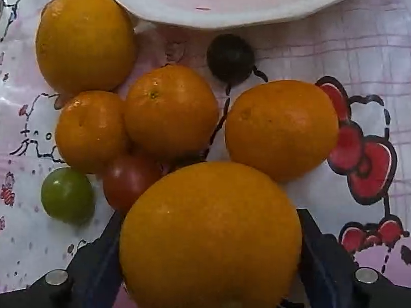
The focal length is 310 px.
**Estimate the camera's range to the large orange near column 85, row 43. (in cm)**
14.1 cm.

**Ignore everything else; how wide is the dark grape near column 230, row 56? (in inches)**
1.0 in.

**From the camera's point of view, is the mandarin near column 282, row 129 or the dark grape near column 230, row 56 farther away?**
The dark grape.

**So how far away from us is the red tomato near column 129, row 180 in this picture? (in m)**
0.133 m.

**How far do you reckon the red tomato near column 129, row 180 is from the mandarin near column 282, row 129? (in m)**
0.069 m.

